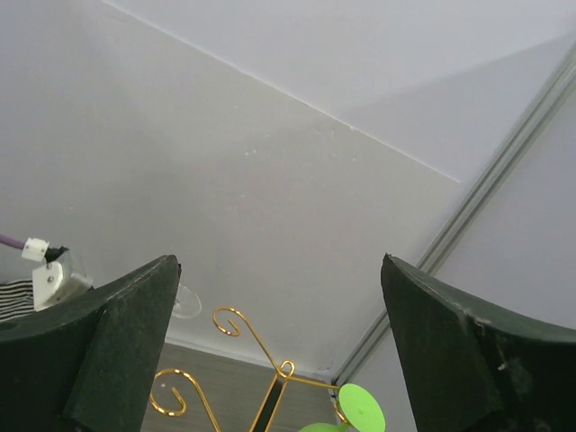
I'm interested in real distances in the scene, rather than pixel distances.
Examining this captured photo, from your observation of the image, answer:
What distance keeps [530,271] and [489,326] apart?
0.620 metres

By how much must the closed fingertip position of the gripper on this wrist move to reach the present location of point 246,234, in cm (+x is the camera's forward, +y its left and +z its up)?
(55.9, 7.2, -1.1)

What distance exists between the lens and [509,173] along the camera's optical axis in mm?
669

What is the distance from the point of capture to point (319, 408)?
804 mm

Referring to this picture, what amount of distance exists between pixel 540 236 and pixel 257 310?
0.559 m

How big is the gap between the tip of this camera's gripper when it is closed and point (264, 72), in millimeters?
501

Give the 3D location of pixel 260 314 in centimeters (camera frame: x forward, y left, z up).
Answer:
(80.5, 5.1, -21.5)

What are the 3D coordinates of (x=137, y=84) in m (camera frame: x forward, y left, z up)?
(0.565, 0.235, 0.219)

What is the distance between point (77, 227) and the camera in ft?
2.174

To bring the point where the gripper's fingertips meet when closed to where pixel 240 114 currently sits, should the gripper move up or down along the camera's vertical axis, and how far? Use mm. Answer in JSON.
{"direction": "up", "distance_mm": 198}

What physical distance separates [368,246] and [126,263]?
499mm

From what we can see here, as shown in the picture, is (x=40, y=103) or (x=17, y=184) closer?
(x=40, y=103)

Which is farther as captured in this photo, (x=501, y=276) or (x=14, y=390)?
(x=501, y=276)

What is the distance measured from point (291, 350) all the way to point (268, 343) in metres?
0.063

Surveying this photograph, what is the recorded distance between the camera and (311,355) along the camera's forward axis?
2.898ft

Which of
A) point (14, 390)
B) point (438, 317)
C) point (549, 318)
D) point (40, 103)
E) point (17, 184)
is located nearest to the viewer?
point (14, 390)

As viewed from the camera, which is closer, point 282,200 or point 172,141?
point 172,141

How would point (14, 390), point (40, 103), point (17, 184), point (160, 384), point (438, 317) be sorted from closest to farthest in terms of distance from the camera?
point (14, 390), point (438, 317), point (40, 103), point (17, 184), point (160, 384)

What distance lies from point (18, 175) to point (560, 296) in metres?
0.896

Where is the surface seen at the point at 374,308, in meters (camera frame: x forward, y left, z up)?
(0.833, -0.217, -0.208)

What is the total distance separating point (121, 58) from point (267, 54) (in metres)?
0.228

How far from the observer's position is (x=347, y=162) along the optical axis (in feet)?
2.170

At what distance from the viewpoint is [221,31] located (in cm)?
54.5

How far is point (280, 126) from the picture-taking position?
619 mm

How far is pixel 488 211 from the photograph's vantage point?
689mm

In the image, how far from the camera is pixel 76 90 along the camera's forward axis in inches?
22.02

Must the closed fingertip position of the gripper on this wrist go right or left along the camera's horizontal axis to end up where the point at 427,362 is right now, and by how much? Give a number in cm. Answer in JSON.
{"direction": "right", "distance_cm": 4.4}
